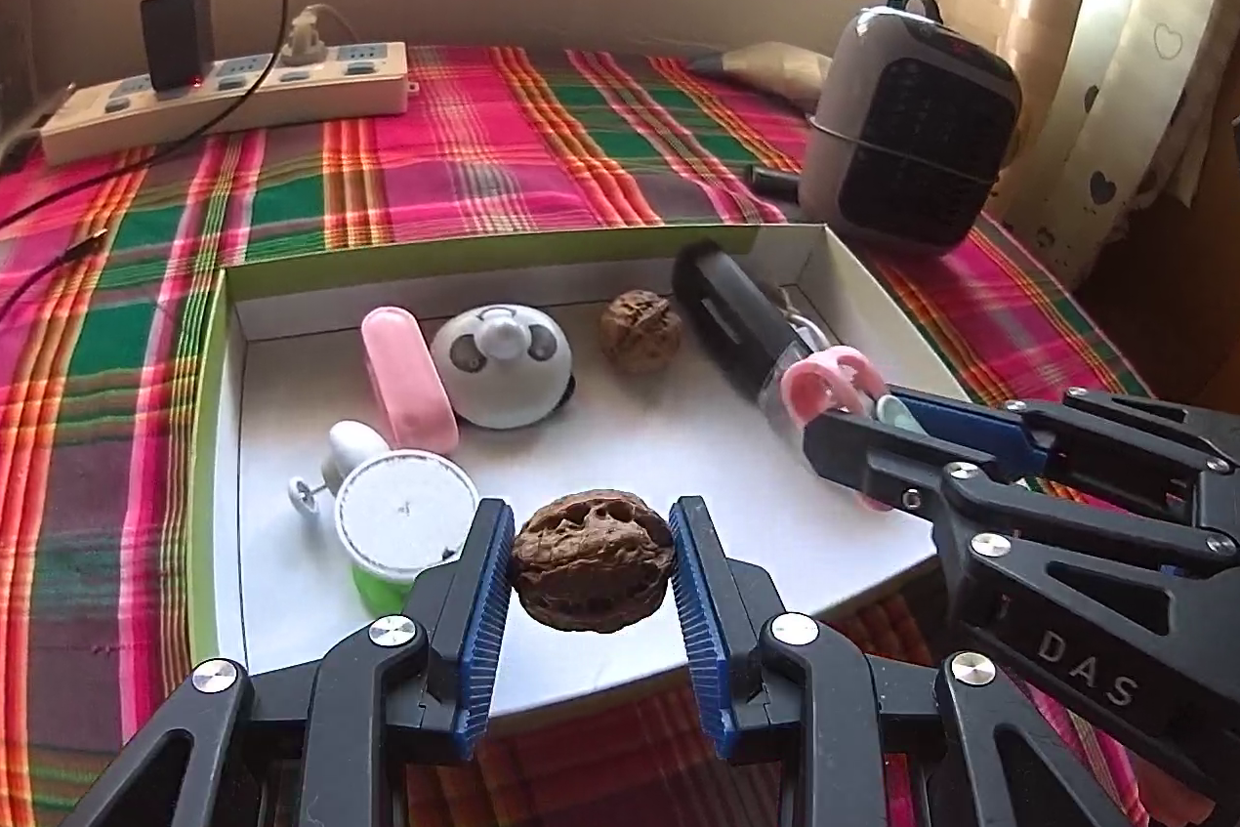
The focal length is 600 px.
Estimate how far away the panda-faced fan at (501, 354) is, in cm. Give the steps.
Physical span ≈ 4.1 cm
Endpoints: (481, 306), (531, 426)
Span in pixels = sqrt((531 - 481)^2 + (426 - 306)^2) = 130 px
Depth = focal length * physical span / span in pixels = 600 * 4.1 / 130 = 18.9 cm
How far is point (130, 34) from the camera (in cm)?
34.4
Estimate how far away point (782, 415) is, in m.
0.208
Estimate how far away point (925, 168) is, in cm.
27.0
